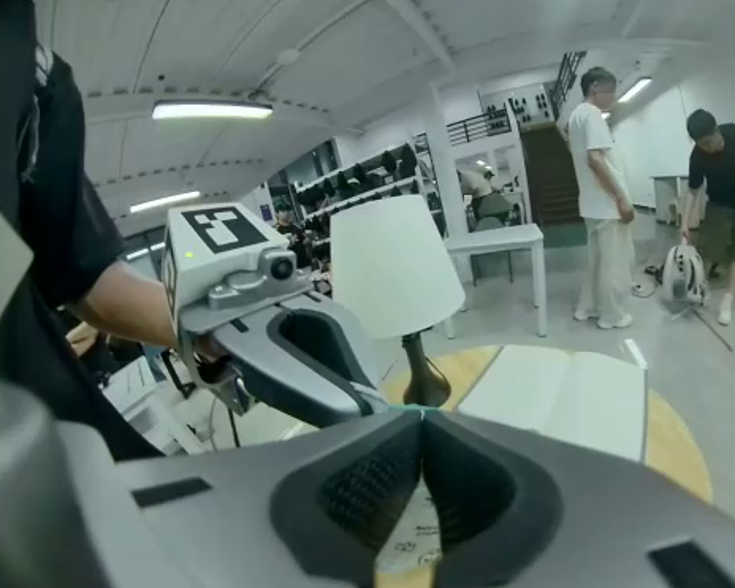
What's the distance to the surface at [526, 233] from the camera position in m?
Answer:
1.40
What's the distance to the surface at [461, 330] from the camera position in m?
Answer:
2.00
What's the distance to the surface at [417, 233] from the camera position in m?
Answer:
0.31
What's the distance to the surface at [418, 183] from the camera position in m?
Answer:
2.49
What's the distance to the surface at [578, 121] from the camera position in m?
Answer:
0.94
